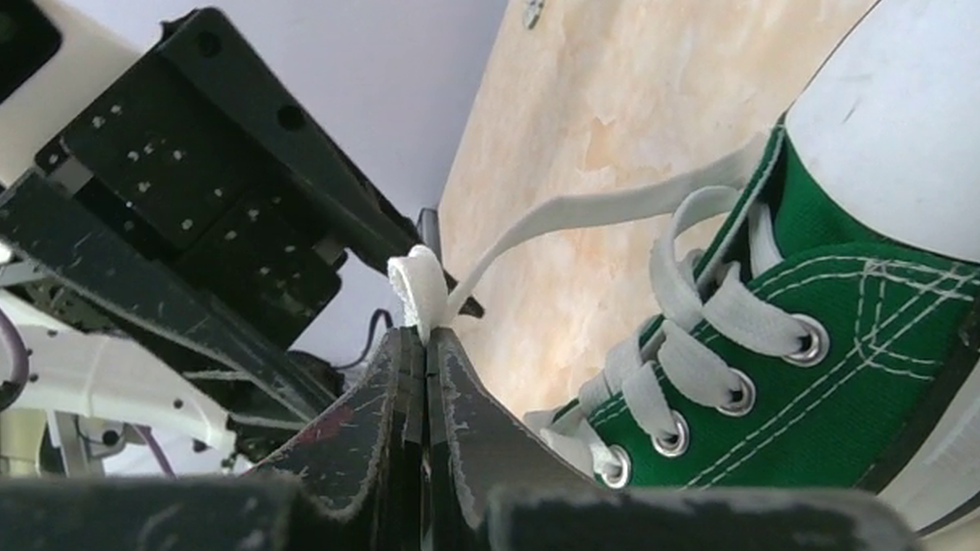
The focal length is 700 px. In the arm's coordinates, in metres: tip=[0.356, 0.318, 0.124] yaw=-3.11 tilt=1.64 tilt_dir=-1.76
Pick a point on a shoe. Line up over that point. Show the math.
Shoe: pixel (878, 351)
Going straight down, the gripper lands at: (626, 389)
Error right in the image ≈ 0.044 m
Error up in the image ≈ -0.023 m (measured in the arm's xy plane; from this camera angle, the point appears above the landing spot)
Image right, in the arm's axes = (cos(yaw), sin(yaw)) = (cos(-3.11), sin(-3.11)) = (-1.000, -0.032)
Image up, in the arm's axes = (-sin(yaw), cos(yaw)) = (0.032, -1.000)
Move = error right · image right + error up · image up = 0.044 · (-1.000, -0.032) + (-0.023) · (0.032, -1.000) = (-0.045, 0.022) m
Goal = tip + move = (0.356, 0.318) + (-0.045, 0.022) = (0.311, 0.340) m
Distance to move = √((-0.045)² + 0.022²) = 0.050 m
Lined up before the move (within 0.02 m)? 0.050 ≥ 0.02, so no
